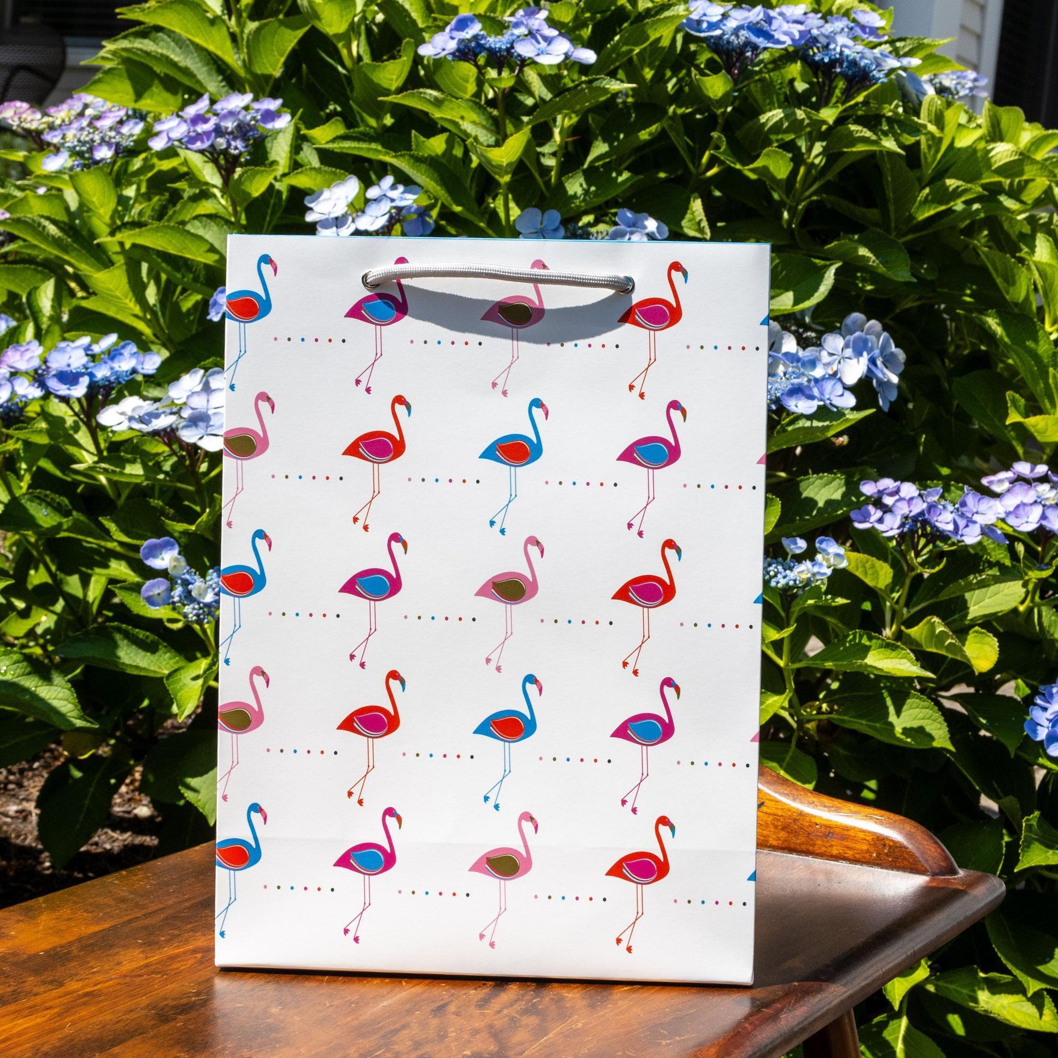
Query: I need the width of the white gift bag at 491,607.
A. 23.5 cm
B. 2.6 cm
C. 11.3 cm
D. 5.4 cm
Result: A. 23.5 cm
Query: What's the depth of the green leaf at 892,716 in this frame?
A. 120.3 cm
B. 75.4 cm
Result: A. 120.3 cm
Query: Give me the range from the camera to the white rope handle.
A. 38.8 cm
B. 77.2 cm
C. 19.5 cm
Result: B. 77.2 cm
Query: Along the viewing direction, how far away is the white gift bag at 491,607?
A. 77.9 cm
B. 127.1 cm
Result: A. 77.9 cm
